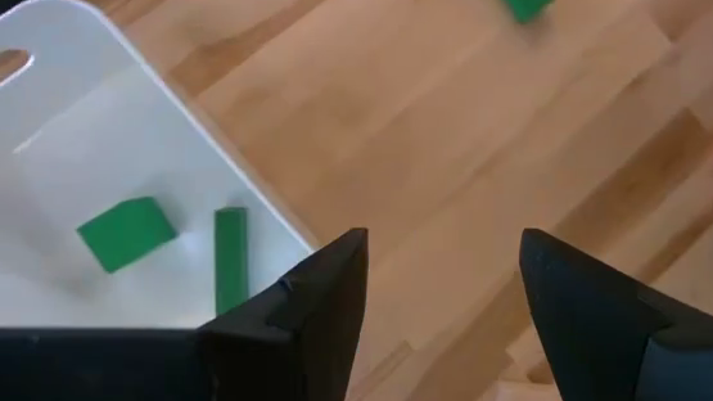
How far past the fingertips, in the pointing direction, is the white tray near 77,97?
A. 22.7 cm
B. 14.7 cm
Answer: B
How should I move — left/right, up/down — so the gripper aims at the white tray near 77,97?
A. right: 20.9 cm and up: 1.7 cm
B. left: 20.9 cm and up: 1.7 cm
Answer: B
